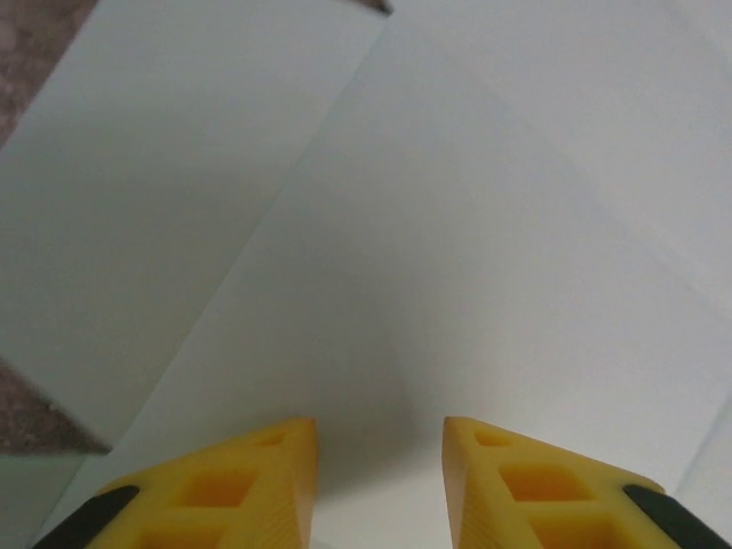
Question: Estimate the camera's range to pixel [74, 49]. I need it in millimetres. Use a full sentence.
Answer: The distance between the lens and pixel [74, 49] is 78 millimetres.

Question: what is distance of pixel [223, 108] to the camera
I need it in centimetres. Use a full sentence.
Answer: From the lens, pixel [223, 108] is about 8.6 centimetres away.

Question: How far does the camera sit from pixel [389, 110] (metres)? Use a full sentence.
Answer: Measured from the camera, pixel [389, 110] is 0.095 metres away.

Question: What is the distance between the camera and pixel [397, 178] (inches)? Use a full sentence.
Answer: In camera coordinates, pixel [397, 178] has a depth of 3.8 inches.

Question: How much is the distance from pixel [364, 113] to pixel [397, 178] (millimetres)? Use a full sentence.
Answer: The 3D distance between pixel [364, 113] and pixel [397, 178] comes to 15 millimetres.

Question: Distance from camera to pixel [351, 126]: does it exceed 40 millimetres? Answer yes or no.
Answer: Yes

